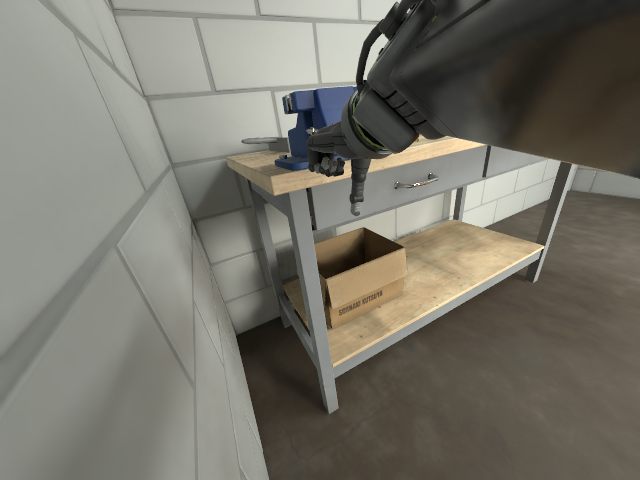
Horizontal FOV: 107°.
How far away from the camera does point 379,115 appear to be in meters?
0.179

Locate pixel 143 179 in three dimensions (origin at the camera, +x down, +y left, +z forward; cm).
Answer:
(-10.5, 30.7, 41.4)

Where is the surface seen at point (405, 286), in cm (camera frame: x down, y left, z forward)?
(21.8, -40.1, 111.6)

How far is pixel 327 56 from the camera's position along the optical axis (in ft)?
3.364

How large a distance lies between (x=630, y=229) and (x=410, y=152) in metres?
2.406

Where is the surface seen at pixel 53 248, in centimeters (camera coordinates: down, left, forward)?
(0.5, 16.0, 14.3)

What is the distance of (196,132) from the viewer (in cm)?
90.7

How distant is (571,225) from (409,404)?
2.111 meters

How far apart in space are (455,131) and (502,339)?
4.348 ft

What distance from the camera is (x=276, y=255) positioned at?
1.242 meters

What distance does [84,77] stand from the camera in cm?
29.6

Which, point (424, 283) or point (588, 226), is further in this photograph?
point (588, 226)

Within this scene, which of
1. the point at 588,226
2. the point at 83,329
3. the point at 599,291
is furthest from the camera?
the point at 588,226

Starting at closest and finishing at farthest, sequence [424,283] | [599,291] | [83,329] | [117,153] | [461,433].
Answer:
[83,329] → [117,153] → [461,433] → [424,283] → [599,291]

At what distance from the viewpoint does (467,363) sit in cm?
100.2

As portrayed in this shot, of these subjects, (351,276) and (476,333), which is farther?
(476,333)

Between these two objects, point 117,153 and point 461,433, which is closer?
point 117,153

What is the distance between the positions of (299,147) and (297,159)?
0.028m

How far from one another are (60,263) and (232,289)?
1.112 m

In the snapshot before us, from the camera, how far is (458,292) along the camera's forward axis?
40.85 inches

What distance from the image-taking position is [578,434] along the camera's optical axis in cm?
75.2

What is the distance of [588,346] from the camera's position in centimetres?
100.4

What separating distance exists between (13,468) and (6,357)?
0.041m
